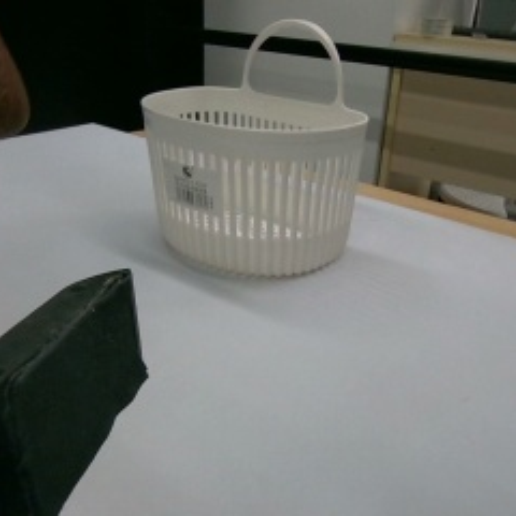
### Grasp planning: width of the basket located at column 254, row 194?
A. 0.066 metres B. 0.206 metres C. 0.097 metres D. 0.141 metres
D

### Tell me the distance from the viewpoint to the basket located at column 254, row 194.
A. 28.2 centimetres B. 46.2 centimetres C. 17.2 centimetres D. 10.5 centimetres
A

